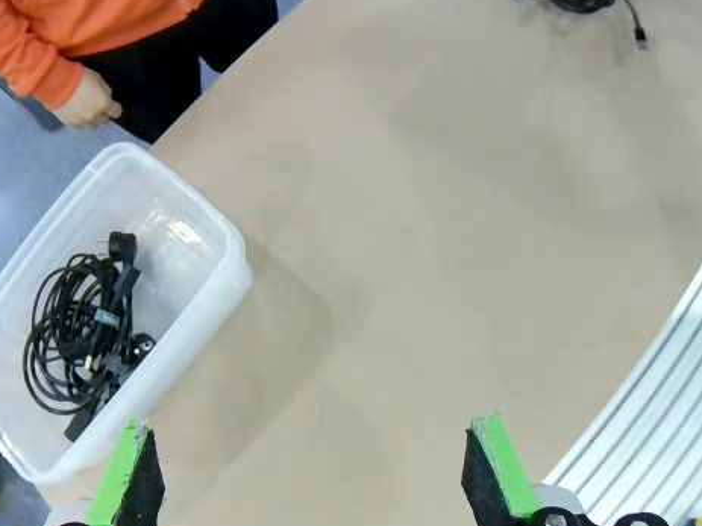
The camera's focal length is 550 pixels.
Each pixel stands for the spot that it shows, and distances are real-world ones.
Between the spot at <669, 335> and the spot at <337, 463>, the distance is 46cm.
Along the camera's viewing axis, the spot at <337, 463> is 53cm out.
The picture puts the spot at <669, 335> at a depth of 63cm.
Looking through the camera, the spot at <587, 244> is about 55cm away.
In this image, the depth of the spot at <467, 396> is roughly 53cm.
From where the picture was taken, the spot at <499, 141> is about 60cm away.
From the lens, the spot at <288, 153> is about 63cm away.
